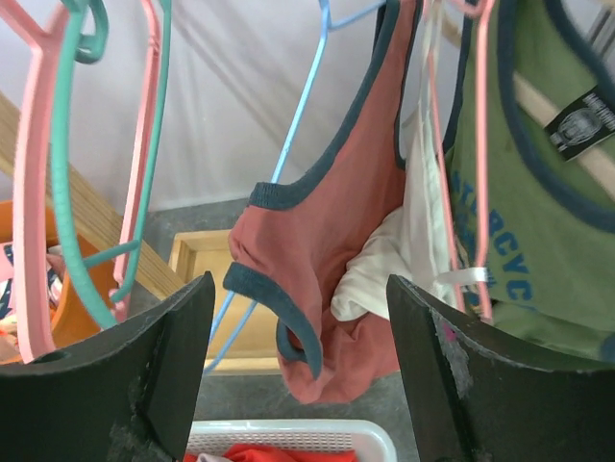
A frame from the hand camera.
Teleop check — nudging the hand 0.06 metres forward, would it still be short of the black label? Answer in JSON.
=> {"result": true}
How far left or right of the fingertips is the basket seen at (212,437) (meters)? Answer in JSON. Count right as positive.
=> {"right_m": -0.115}
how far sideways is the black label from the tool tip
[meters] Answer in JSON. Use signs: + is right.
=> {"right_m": 0.211}
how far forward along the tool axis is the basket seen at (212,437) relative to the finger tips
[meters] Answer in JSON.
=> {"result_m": 0.028}
